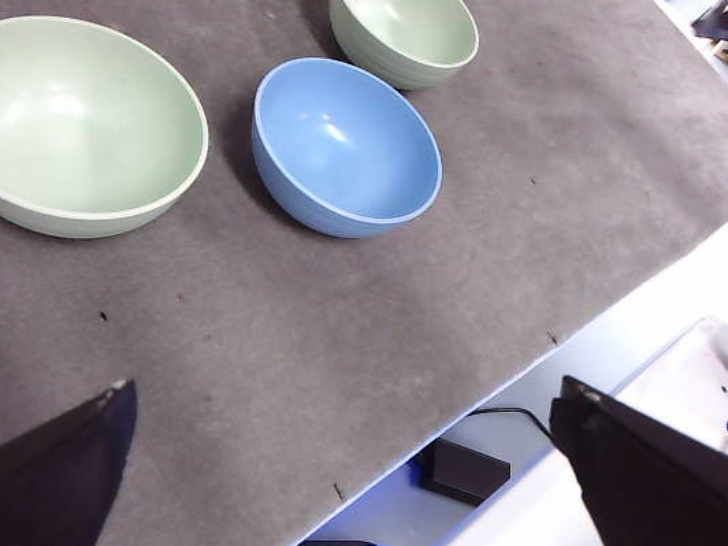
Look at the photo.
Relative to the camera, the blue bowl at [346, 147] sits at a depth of 48 centimeters.
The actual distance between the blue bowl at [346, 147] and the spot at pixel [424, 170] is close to 7 centimeters.
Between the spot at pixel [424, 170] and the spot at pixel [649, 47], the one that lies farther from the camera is the spot at pixel [649, 47].
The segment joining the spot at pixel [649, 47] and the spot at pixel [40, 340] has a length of 86 centimeters.
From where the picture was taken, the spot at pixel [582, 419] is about 10 centimeters away.
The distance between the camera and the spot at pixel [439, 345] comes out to 43 centimeters.
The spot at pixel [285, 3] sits 56 centimeters from the camera.
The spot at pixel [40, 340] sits 32 centimeters from the camera.
